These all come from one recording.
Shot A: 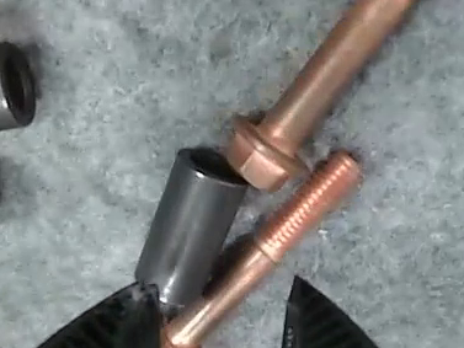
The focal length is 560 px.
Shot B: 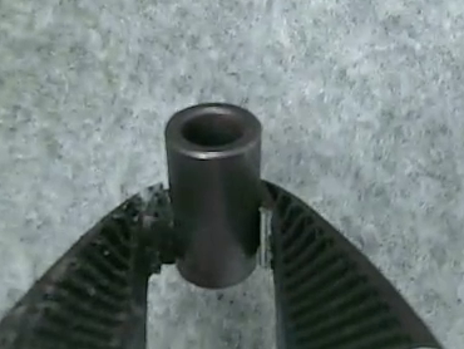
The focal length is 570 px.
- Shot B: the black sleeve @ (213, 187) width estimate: 2.1 cm
